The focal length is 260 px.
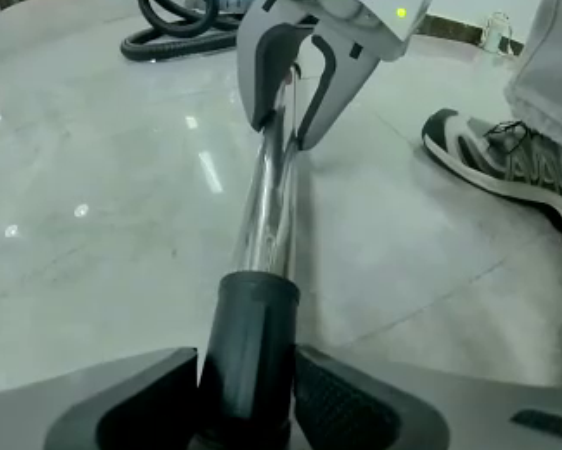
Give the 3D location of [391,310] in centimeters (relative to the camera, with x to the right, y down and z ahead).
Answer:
(7.9, 6.0, 17.7)

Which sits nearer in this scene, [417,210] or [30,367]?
[30,367]

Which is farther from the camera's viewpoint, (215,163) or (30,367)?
(215,163)

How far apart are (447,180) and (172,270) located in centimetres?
29.9

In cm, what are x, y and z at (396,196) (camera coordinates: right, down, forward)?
(11.6, -2.8, 25.3)

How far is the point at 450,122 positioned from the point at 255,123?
0.226 m

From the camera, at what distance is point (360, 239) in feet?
0.707

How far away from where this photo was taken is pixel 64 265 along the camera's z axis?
0.565 feet

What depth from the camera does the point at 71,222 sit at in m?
0.200

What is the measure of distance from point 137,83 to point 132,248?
1.283 ft

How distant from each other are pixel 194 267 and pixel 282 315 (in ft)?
0.337

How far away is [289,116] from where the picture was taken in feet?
0.747

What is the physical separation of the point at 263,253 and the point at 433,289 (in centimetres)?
14.8

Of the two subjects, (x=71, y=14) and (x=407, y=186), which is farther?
(x=71, y=14)

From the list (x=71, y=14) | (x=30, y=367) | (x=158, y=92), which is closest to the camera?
(x=30, y=367)

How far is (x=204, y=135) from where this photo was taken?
0.297 meters

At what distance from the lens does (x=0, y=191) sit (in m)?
0.217

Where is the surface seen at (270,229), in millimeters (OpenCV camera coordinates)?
(-5, 2, 130)

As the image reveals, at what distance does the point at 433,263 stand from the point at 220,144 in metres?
0.246

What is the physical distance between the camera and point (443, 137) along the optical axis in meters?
0.275

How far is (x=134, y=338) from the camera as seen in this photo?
148 millimetres

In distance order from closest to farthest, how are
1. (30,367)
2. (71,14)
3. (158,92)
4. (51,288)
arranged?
(30,367) → (51,288) → (158,92) → (71,14)

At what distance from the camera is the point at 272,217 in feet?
0.439
